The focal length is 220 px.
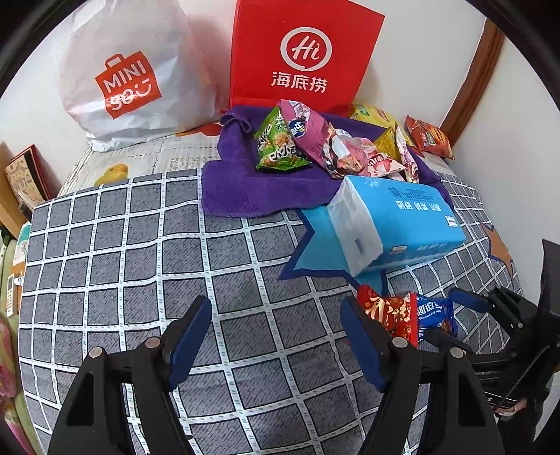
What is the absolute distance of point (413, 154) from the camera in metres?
0.324

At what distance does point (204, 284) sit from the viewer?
17.1 cm

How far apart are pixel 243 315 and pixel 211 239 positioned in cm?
7.8

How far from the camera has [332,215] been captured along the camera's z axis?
0.228 metres

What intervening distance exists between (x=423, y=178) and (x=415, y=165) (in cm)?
3.2

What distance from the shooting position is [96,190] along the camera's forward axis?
0.185m

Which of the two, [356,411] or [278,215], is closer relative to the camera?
[356,411]

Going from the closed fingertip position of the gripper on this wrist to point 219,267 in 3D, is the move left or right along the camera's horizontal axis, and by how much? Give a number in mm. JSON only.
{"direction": "left", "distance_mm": 49}

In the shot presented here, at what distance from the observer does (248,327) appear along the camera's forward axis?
0.157 meters

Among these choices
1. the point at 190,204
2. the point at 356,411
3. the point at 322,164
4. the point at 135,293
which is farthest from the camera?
the point at 322,164

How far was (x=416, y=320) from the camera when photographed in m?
0.161

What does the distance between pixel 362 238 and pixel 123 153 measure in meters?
0.353

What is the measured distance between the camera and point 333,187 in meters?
0.214

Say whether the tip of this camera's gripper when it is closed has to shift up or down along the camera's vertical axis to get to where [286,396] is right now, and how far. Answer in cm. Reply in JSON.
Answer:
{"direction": "down", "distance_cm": 7.6}

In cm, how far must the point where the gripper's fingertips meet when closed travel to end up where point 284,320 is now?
4.3

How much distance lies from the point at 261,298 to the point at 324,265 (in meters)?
0.067

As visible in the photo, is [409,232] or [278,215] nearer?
[409,232]

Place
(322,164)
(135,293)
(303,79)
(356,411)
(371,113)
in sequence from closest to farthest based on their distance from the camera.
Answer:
1. (356,411)
2. (135,293)
3. (322,164)
4. (303,79)
5. (371,113)

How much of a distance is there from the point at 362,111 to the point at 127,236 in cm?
46.5

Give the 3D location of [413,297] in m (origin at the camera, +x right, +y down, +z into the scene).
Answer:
(0.134, 0.053, 0.176)

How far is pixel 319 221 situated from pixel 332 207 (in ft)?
0.070

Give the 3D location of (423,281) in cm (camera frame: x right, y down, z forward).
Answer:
(17.0, 4.4, 20.5)

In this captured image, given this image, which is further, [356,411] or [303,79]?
[303,79]

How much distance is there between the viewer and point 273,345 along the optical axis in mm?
151

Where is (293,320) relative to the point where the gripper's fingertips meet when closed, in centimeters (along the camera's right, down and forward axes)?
(1.4, 2.7, 3.4)

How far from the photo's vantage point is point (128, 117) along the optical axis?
0.730 ft

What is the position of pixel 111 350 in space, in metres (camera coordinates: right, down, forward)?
(-0.134, 0.087, 0.119)
